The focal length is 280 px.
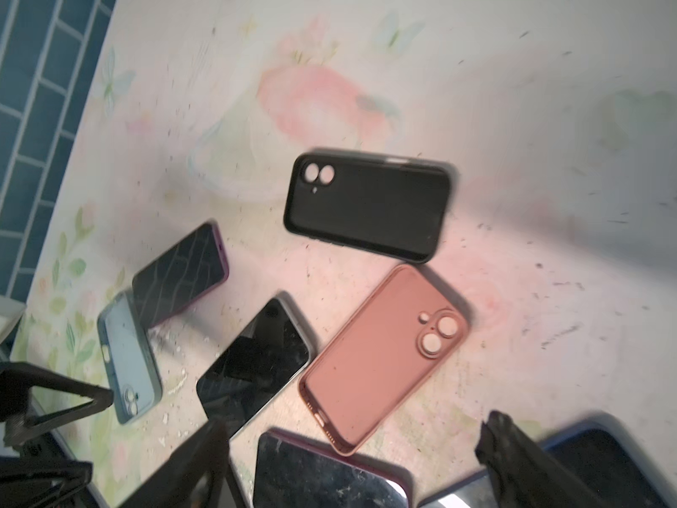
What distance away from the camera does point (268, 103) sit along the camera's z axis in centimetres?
33.0

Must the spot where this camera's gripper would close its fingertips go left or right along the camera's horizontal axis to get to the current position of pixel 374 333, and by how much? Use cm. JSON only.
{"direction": "right", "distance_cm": 2.8}

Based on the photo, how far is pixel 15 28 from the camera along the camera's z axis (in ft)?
1.550

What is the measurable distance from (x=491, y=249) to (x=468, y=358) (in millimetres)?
79

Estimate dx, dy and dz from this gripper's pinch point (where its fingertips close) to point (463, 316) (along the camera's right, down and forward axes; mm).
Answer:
(90, -10, 115)

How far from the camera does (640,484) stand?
153 mm

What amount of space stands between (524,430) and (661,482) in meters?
0.072

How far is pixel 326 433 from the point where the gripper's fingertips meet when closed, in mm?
183

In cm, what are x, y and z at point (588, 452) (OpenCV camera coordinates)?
(15.6, 11.5, 16.5)

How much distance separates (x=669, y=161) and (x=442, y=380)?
0.201 metres

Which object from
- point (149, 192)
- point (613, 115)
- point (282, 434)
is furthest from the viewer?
point (149, 192)

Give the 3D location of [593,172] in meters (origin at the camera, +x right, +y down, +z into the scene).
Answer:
(0.176, -0.053, 0.191)

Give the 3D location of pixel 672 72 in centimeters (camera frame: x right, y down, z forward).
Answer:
(21.6, -11.0, 18.0)

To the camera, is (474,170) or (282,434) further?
(282,434)

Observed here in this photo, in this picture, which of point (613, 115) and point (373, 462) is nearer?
point (613, 115)

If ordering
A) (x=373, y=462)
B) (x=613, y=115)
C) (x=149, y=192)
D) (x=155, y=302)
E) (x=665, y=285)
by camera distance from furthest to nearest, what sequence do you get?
(x=149, y=192)
(x=155, y=302)
(x=373, y=462)
(x=613, y=115)
(x=665, y=285)

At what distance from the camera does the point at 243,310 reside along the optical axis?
31.1 centimetres

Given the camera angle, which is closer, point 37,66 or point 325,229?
point 325,229

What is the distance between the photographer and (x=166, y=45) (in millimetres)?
431

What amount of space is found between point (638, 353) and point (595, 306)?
34 millimetres

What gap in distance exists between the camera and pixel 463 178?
8.97 inches

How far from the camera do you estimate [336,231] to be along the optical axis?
0.879 feet

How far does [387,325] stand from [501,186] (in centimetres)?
13.6

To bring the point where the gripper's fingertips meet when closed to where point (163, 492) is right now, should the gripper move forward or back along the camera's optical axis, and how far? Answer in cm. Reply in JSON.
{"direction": "back", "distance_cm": 2.7}

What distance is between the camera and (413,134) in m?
0.251

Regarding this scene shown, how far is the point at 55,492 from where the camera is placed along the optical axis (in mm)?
178

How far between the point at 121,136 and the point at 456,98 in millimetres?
478
